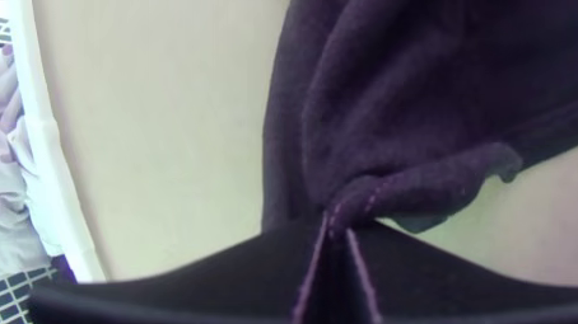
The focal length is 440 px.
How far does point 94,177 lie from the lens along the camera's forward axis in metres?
0.312

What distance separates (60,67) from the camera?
308 mm

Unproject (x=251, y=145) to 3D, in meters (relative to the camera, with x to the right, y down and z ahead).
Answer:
(-0.023, -0.010, 0.270)

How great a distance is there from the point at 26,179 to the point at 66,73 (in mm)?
272

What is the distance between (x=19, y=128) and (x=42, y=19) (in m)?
0.258

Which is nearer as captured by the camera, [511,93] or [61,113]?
[511,93]

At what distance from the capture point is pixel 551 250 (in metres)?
0.227

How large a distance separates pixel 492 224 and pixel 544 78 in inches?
3.52

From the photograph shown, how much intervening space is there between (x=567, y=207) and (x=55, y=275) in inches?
26.01

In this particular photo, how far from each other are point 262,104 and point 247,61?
0.092ft

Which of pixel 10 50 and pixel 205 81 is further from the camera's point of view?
pixel 10 50

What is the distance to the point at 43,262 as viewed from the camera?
0.567 meters

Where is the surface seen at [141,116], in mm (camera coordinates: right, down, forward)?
(-102, -29, 290)

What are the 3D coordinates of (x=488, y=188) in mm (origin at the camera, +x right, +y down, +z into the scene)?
(113, 17, 233)

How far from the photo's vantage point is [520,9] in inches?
7.82

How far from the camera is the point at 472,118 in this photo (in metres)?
0.205

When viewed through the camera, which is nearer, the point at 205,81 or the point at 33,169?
the point at 205,81

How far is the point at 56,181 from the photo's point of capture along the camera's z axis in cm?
29.9

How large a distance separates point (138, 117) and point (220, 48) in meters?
0.078

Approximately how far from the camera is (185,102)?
0.278 m

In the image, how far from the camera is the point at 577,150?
21.4 centimetres

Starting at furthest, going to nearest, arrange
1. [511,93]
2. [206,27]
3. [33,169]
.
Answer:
1. [33,169]
2. [206,27]
3. [511,93]

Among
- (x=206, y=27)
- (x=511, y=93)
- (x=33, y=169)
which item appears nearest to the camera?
(x=511, y=93)
